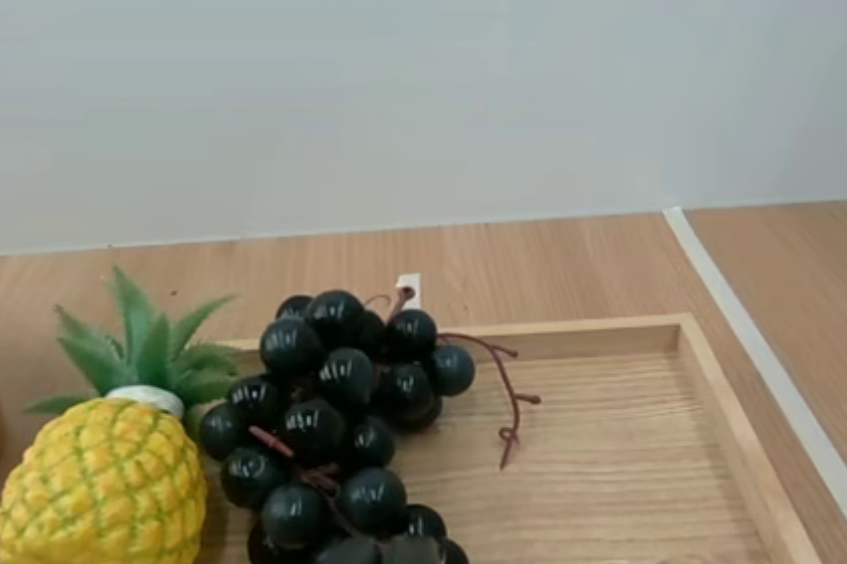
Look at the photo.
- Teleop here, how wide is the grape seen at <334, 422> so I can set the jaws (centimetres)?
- My estimate is 2.1 cm.
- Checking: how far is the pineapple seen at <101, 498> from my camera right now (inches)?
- 8.7 in.
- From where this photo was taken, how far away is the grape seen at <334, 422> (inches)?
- Estimated at 9.9 in.
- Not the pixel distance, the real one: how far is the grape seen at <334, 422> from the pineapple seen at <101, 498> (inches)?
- Close to 2.8 in.
